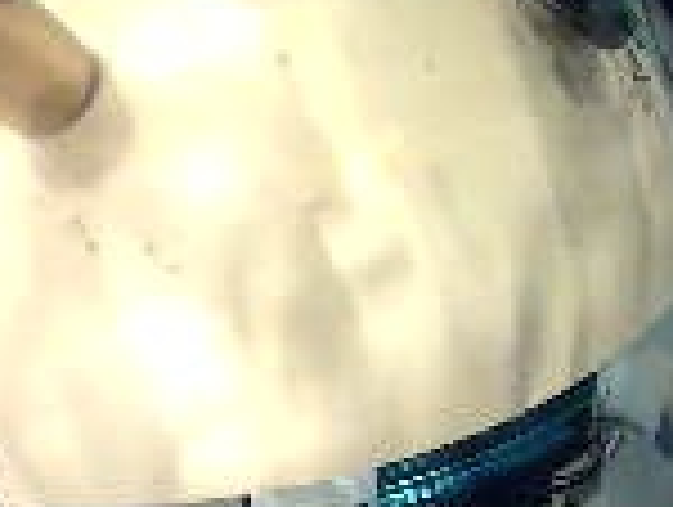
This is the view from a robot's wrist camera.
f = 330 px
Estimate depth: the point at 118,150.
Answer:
Roughly 24.3 cm
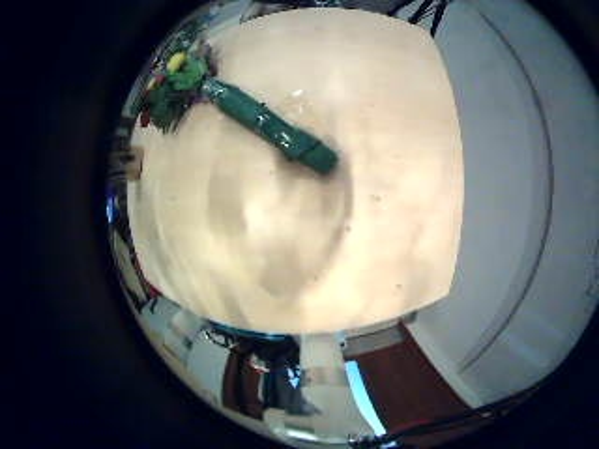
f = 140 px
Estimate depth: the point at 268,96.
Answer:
Roughly 16.6 cm
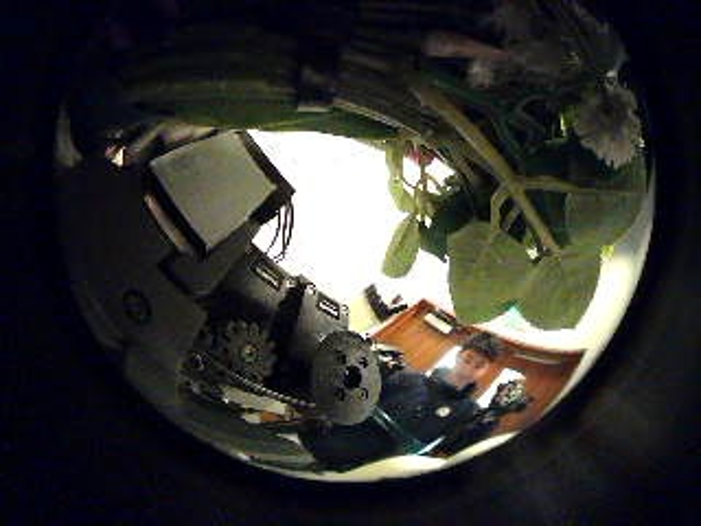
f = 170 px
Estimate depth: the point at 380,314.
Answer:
Roughly 106.4 cm
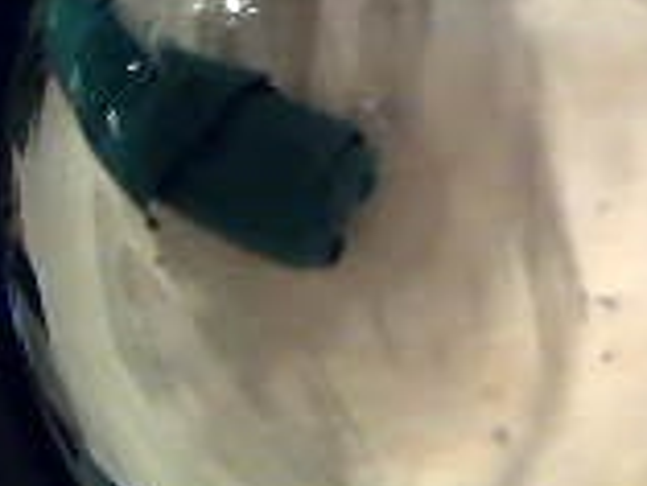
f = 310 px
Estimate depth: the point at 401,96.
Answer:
Roughly 7.9 cm
